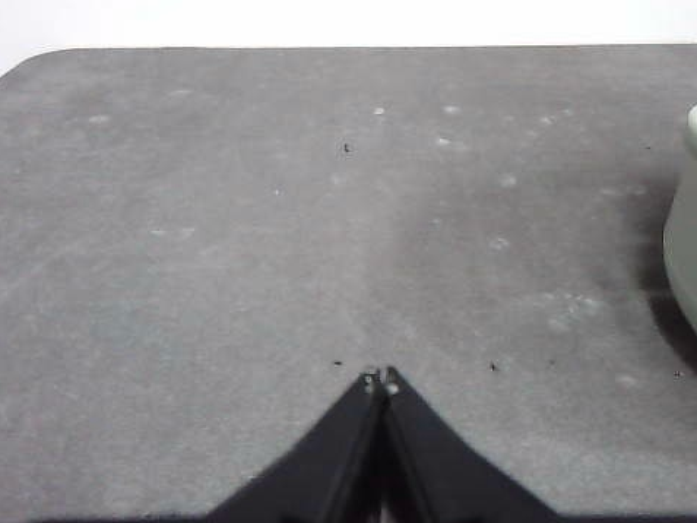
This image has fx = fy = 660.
**Question:** What depth does the camera see the spot at pixel (256, 380) at?
A: 61.2 centimeters
B: 21.1 centimeters
C: 42.9 centimeters
D: 30.1 centimeters
**Answer:** D

**Question:** What depth does the camera see the spot at pixel (269, 316) at?
A: 19.8 centimeters
B: 33.9 centimeters
**Answer:** B

**Question:** What depth does the camera see the spot at pixel (430, 65) at?
A: 120.4 centimeters
B: 68.4 centimeters
**Answer:** B

**Question:** What depth does the camera see the spot at pixel (633, 361) at?
A: 30.3 centimeters
B: 21.1 centimeters
**Answer:** A

**Question:** What depth does the camera see the spot at pixel (206, 268) at?
A: 19.5 centimeters
B: 37.7 centimeters
C: 72.7 centimeters
D: 140.4 centimeters
**Answer:** B

**Question:** What depth does the camera see the spot at pixel (364, 377) at?
A: 26.3 centimeters
B: 17.9 centimeters
C: 12.2 centimeters
**Answer:** C

**Question:** What's the distance from my viewpoint to the spot at pixel (57, 92)?
A: 63.0 centimeters
B: 234.5 centimeters
C: 121.6 centimeters
**Answer:** A

